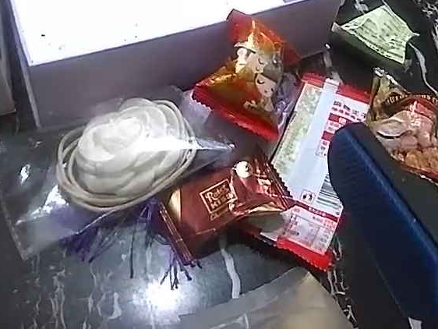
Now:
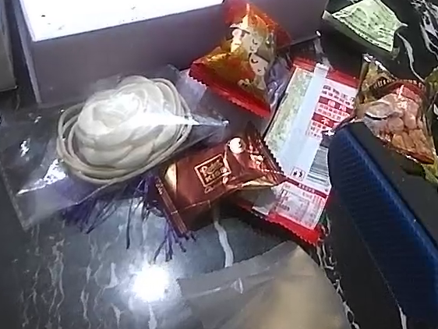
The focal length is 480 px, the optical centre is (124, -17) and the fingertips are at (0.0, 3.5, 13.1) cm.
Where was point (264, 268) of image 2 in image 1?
[273, 298]
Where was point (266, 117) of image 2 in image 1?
[274, 139]
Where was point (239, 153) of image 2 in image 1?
[246, 177]
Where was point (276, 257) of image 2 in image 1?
[285, 285]
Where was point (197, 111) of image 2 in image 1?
[202, 134]
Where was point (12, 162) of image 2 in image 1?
[11, 189]
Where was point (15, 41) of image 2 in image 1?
[14, 64]
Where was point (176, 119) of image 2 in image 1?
[180, 144]
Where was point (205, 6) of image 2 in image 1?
[209, 24]
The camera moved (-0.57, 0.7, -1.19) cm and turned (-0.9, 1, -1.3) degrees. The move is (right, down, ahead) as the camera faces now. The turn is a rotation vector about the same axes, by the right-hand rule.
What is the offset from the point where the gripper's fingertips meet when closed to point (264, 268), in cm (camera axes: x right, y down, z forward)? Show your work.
In image 1: (273, 298)
Lens distortion: too large to triangulate
Estimated depth ≈ 19.8 cm
Right of the camera ≈ 6.9 cm
Down from the camera ≈ 14.0 cm
From the fingertips = (right, down, depth) - fingertips = (6.9, 14.0, 19.8) - (0.0, 3.5, 13.1) = (6.9, 10.5, 6.7) cm
Would the fingertips close on that exact spot? no
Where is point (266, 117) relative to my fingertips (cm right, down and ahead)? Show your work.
In image 1: (274, 139)
Lens distortion: too large to triangulate
Estimated depth ≈ 25.3 cm
Right of the camera ≈ 7.9 cm
Down from the camera ≈ 7.5 cm
From the fingertips = (right, down, depth) - fingertips = (7.9, 7.5, 25.3) - (0.0, 3.5, 13.1) = (7.9, 4.0, 12.2) cm
Would the fingertips close on that exact spot? no
